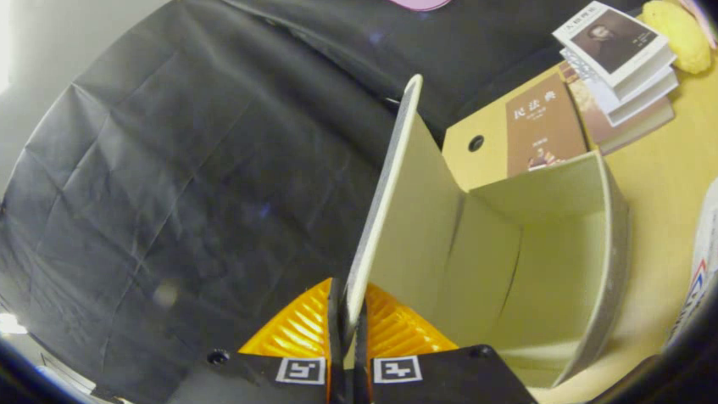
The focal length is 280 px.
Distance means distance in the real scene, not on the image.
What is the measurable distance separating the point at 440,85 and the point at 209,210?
0.884 metres

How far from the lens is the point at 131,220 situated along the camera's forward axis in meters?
0.631

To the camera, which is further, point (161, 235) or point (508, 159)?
point (161, 235)

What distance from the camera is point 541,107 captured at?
46.7 centimetres

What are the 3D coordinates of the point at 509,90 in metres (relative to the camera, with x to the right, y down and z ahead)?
(0.461, -0.371, 0.689)

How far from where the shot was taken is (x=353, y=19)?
2.377 ft

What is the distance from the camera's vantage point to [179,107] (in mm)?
712

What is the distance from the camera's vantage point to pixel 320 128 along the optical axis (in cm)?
89.4

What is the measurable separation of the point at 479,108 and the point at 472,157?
25.8 cm

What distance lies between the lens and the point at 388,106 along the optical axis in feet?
3.124

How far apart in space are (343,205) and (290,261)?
267 mm

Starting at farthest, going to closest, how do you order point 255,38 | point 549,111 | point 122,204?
point 255,38 → point 122,204 → point 549,111

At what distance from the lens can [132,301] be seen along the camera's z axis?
23.39 inches

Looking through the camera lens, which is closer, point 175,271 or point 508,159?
point 508,159

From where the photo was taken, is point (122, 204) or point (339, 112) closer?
point (122, 204)

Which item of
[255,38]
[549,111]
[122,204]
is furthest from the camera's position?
[255,38]

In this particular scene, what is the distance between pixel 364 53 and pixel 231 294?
100.6cm

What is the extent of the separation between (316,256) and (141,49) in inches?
42.91

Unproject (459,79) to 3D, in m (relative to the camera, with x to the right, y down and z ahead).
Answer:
(0.342, -0.457, 0.797)

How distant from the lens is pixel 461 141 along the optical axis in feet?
2.544

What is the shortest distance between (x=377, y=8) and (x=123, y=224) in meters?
1.097

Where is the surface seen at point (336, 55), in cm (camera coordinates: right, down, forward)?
(-7.5, -58.9, 85.3)

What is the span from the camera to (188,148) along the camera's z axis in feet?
2.371
